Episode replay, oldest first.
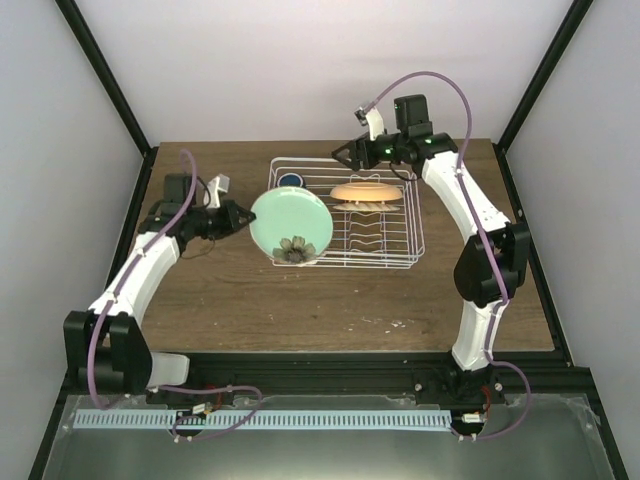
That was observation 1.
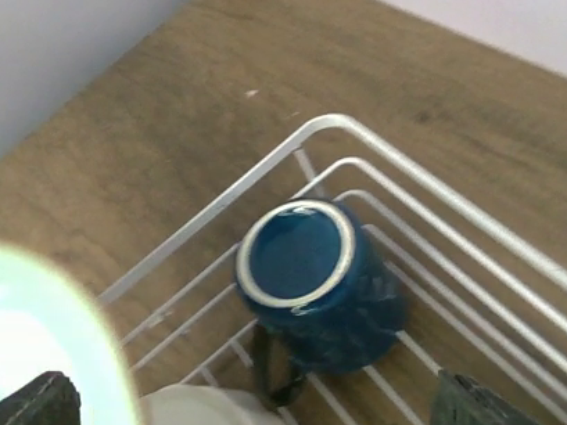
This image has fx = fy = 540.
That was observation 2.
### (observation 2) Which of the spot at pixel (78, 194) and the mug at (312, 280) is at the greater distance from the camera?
The spot at pixel (78, 194)

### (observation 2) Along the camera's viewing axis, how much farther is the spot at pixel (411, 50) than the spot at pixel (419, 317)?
13.7 cm

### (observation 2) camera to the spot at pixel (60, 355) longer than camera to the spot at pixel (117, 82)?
No

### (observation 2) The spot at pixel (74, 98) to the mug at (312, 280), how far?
48.4 cm

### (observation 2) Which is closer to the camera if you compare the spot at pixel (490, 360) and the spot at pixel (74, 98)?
The spot at pixel (490, 360)

